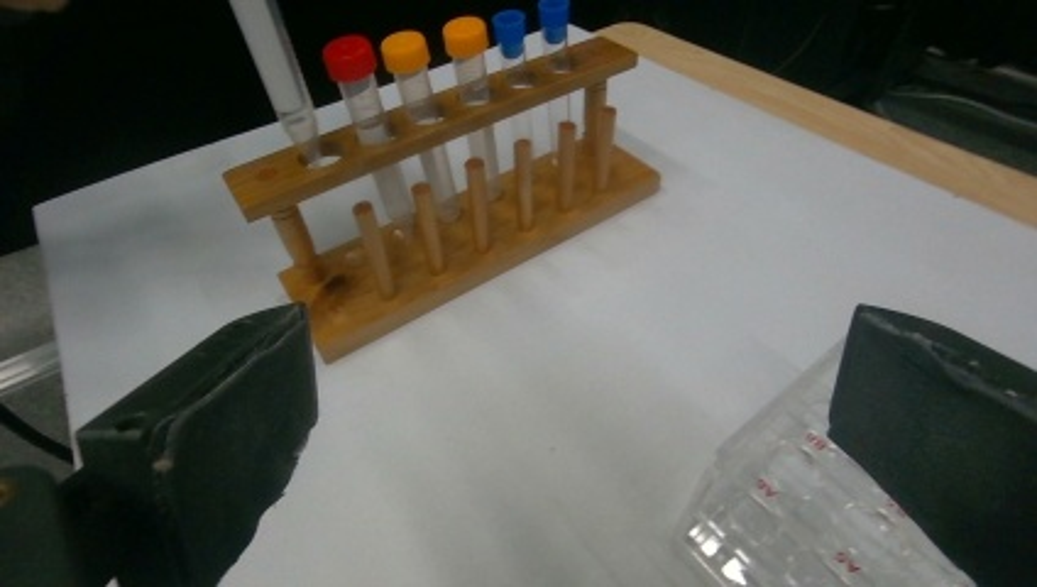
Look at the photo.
1. For a two-finger grasp, how wide is the red cap at [350, 62] (centimetres)? Just the number.
2.1
2. Which object has the greater depth, the wooden rack at [368, 284] or the orange cap at [404, 47]?
wooden rack
3. Depth estimate for the red cap at [350, 62], please. I need it in centimetres. Just the number.
22.6
4. Give an estimate of the distance between the wooden rack at [368, 284] and the red cap at [350, 62]. I need it in centimetres. Just the number.
11.8
